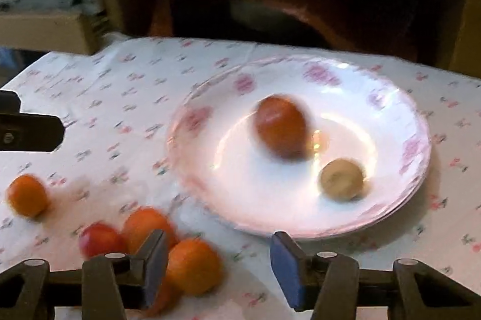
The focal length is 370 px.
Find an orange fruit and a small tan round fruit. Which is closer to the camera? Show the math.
Orange fruit: at (194, 263), depth ≈ 19.3 cm
Small tan round fruit: at (341, 177), depth ≈ 21.8 cm
Comparison: 19.3 < 21.8
Closer to the camera: orange fruit
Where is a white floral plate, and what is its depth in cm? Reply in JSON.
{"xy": [363, 119], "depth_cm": 27.7}
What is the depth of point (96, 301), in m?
0.071
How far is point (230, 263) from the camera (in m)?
0.217
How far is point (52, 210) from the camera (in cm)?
26.2
